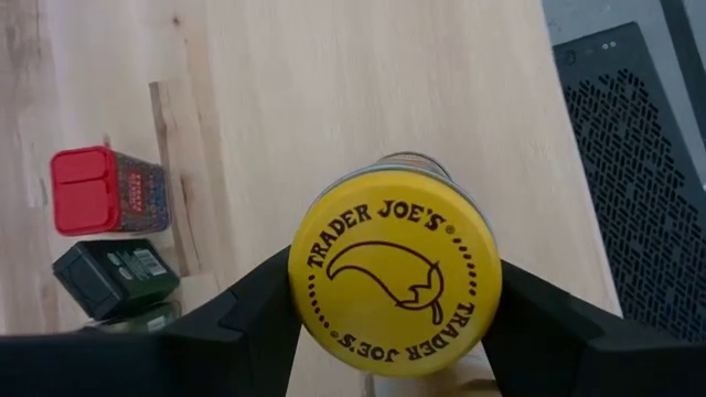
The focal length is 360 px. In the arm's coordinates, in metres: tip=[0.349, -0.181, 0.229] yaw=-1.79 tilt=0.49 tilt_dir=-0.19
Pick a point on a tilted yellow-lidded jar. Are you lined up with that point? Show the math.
Tilted yellow-lidded jar: pixel (394, 282)
Spot straight below the gripper: (389, 262)
Gap right in the image ~ -0.002 m
Gap up in the image ~ -0.002 m
Image right, in the arm's axes = (cos(yaw), sin(yaw)) = (cos(-1.79), sin(-1.79)) = (-0.217, -0.976)
Image up, in the arm's axes = (-sin(yaw), cos(yaw)) = (0.976, -0.217)
Move = gap right * image right + gap up * image up = -0.002 * (-0.217, -0.976) + (-0.002) * (0.976, -0.217) = (-0.002, 0.002) m
Target = tip + move = (0.349, -0.181) + (-0.002, 0.002) = (0.347, -0.179) m
Length of the move = sqrt((-0.002)**2 + 0.002**2) = 0.003 m
Lined up (within 0.02 m)? 0.003 < 0.02, so yes
